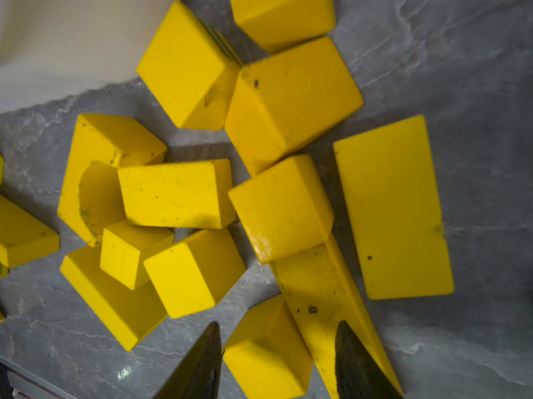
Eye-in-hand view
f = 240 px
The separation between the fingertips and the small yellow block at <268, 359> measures 15 mm.
